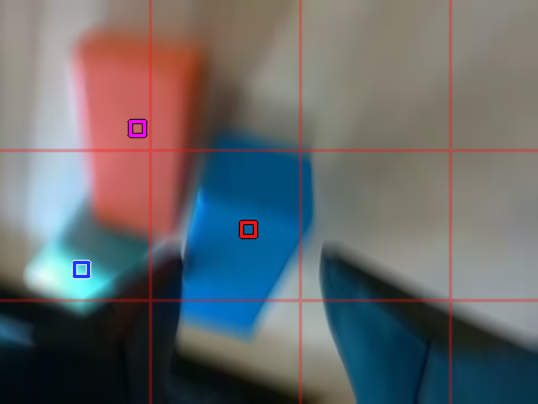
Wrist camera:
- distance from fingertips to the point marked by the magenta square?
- 53mm
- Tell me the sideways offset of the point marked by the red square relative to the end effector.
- Left by 3mm
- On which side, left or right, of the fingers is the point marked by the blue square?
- Left
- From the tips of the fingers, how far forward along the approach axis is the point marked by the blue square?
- 11mm
